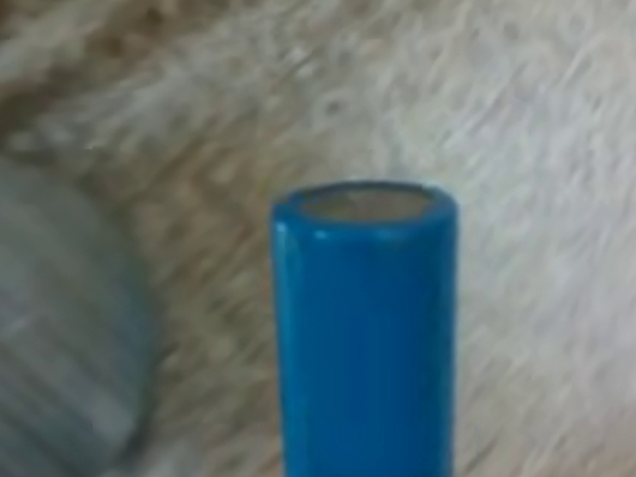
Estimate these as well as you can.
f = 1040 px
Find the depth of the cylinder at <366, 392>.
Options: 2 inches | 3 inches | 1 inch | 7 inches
3 inches
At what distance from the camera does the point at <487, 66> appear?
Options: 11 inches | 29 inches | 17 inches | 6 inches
6 inches
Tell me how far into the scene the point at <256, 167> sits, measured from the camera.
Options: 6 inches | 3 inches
6 inches
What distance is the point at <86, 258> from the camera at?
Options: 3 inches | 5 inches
5 inches
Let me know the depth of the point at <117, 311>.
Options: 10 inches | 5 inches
5 inches
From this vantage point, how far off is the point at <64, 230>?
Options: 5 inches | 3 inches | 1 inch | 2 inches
5 inches
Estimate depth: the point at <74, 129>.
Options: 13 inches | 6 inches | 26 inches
6 inches
